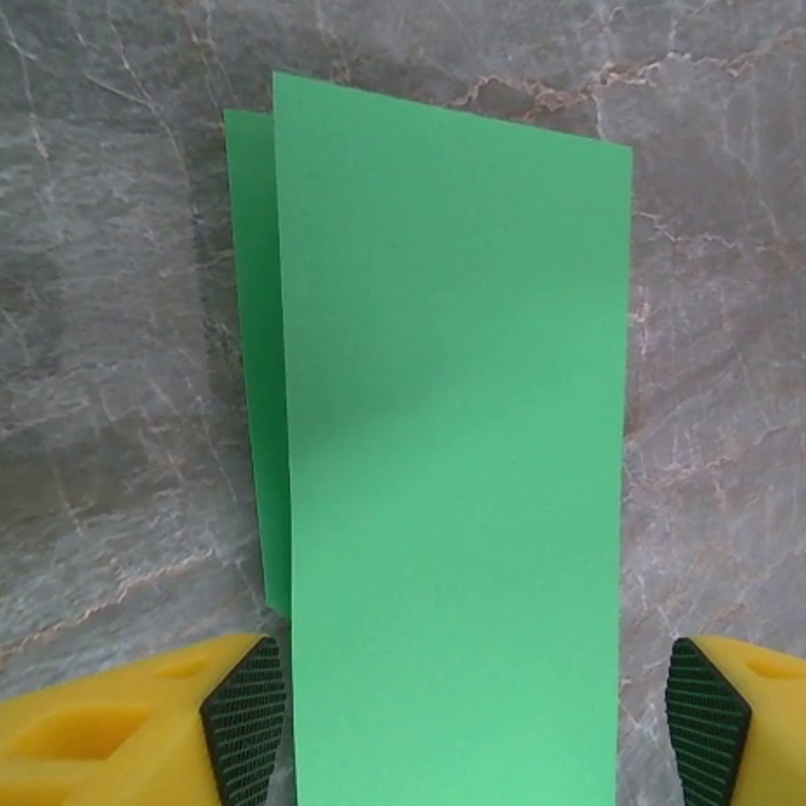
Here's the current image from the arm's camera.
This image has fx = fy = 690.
Moving straight along its axis, the tool tip reaches the level of the paper at (449, 482) after 5 cm.
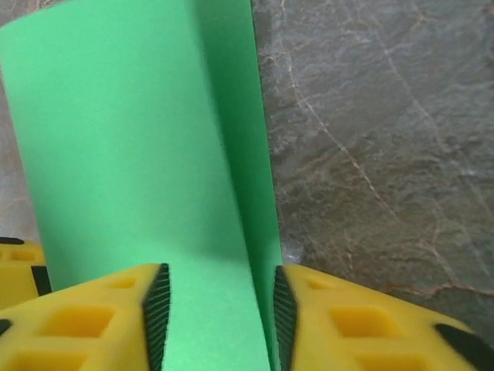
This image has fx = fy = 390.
Moving straight along its axis, the tool tip reaches the level of the paper at (118, 130) after 3 cm.
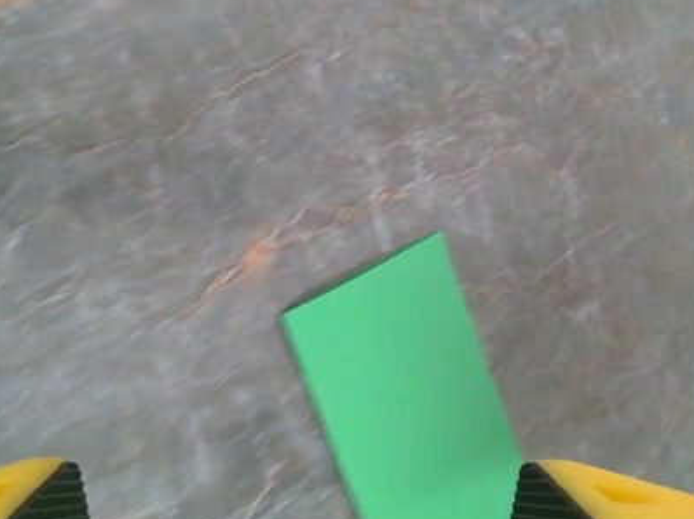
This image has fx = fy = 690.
Moving straight along its axis, the tool tip reaches the level of the paper at (412, 448) after 13 cm.
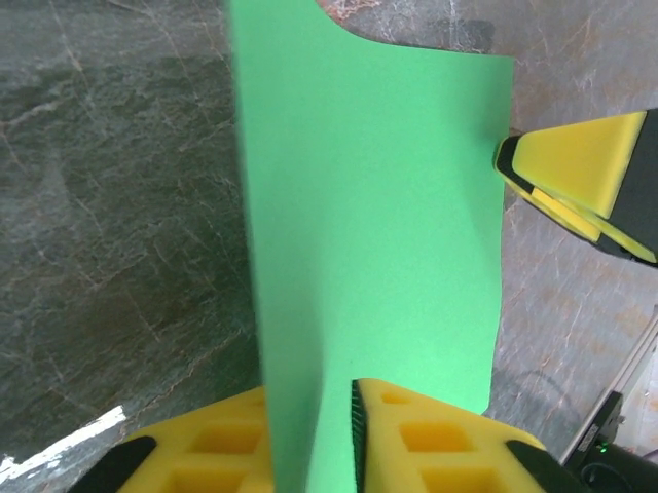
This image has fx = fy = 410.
Moving straight along its axis, the tool tip reaches the level of the paper at (380, 205) after 6 cm.
